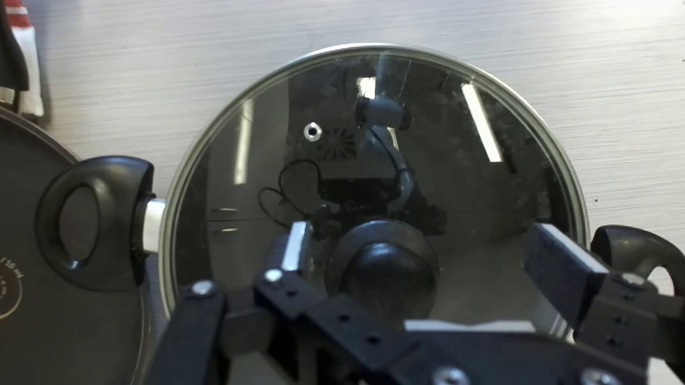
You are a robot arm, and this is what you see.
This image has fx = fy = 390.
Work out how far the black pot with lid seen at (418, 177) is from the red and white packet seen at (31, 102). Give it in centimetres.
It's about 29.1 centimetres.

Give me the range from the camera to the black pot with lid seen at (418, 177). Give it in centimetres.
Its depth is about 21.9 centimetres.

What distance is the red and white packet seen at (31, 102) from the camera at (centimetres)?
It's about 29.3 centimetres away.

